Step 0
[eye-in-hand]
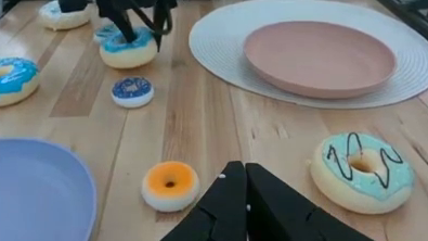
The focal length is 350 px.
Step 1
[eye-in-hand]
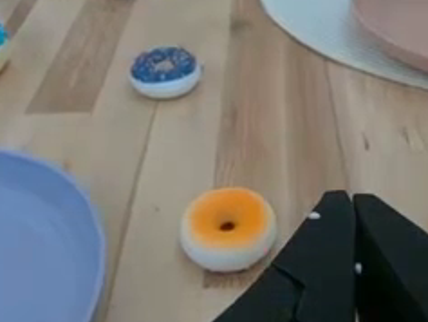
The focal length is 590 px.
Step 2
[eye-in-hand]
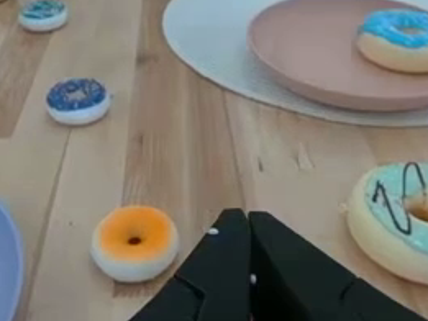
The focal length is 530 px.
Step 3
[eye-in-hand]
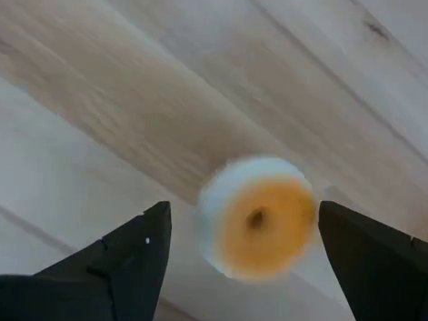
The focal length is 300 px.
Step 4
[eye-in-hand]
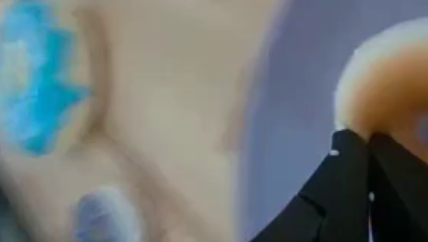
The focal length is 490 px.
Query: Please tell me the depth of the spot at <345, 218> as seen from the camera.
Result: Approximately 0.068m.
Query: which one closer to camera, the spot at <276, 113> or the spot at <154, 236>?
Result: The spot at <276, 113> sits closer.
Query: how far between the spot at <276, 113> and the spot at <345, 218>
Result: Roughly 0.074m in a straight line.
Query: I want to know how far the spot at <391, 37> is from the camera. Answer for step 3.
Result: Looks like 0.116m.
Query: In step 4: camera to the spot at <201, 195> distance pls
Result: I'd estimate 0.207m.
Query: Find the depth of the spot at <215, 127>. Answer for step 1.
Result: It's about 0.386m away.
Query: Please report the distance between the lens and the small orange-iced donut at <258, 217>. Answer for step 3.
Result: Close to 0.114m.
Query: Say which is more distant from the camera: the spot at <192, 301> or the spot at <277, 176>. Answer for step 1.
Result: That's the spot at <277, 176>.
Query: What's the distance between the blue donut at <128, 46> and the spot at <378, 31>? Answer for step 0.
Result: It comes to 0.394m.
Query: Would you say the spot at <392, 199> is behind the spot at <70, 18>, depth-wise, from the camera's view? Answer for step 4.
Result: Nope
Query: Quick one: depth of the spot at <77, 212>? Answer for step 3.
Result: 0.118m.
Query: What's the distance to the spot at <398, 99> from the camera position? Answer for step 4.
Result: Around 0.109m.
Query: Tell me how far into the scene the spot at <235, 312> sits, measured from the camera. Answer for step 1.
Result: Roughly 0.066m.
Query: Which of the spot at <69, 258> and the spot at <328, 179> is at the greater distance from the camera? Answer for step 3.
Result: The spot at <328, 179>, I'd say.
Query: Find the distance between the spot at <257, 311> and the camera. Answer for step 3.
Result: 0.138m, roughly.
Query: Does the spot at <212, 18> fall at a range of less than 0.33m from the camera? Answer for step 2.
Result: Nope
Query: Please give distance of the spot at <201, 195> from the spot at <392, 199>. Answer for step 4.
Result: 0.135m or so.
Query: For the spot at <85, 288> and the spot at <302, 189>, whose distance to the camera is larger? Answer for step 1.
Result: The spot at <302, 189> is deeper.
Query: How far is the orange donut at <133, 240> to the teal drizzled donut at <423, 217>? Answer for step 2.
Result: roughly 0.166m
